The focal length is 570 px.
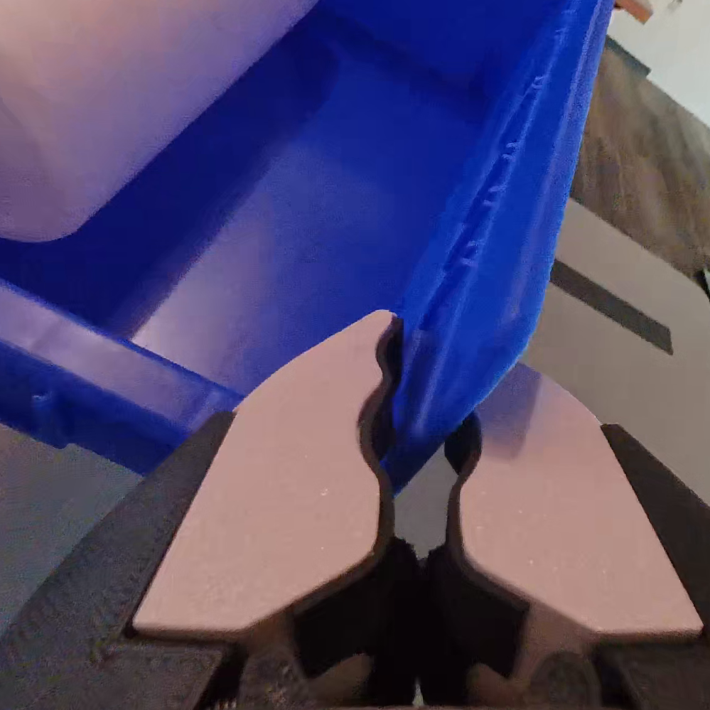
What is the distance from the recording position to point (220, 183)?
0.745ft

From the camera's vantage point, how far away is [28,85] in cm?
13.9

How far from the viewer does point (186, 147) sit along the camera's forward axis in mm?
232

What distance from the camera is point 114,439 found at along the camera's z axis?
128mm

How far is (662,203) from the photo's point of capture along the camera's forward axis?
2.82 metres

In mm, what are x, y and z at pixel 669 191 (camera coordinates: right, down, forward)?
(1751, -898, 2972)

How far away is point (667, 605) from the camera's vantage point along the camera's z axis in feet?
0.21

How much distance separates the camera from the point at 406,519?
33.1 cm

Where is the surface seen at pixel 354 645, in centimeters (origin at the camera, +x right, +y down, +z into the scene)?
(0.1, 3.8, 7.5)

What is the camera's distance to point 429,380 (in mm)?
110

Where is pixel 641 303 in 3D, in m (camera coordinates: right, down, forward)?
(0.329, -0.057, 0.614)

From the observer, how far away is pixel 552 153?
0.13m
